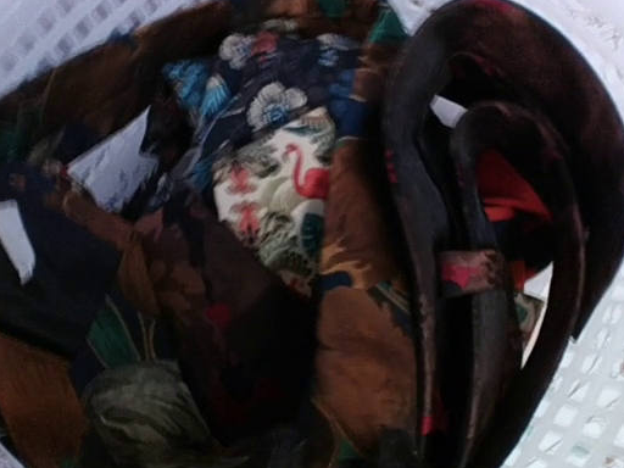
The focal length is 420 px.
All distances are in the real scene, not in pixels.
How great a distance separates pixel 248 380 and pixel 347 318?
3.7 cm

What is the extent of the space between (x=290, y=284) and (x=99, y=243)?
0.06m

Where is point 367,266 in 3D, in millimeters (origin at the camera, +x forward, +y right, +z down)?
(117, 16, 9)

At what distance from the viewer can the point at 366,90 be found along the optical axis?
143mm

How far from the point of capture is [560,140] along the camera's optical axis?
0.13 metres

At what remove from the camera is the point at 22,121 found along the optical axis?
129 mm

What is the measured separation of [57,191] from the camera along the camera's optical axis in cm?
12.1

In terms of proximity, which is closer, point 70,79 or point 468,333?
point 468,333

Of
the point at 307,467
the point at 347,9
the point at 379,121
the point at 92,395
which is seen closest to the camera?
the point at 307,467

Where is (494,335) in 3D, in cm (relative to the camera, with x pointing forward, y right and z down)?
(12.1, 5.8, 3.3)

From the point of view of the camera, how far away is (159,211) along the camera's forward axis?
12.7cm

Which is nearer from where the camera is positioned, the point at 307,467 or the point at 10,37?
the point at 307,467

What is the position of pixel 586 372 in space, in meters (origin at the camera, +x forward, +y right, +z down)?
(0.115, 0.093, 0.048)

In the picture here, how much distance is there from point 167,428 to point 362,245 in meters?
0.08

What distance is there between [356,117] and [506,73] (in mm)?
65

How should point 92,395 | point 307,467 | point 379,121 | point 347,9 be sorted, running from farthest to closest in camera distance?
point 347,9, point 379,121, point 92,395, point 307,467

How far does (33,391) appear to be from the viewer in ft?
0.37

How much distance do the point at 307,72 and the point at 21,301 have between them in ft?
0.44

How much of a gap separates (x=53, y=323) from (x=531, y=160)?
0.19m

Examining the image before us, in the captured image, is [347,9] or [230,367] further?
[347,9]

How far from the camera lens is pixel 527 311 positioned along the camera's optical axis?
151 mm

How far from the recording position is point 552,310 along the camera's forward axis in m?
0.13

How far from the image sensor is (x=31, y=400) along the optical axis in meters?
0.11
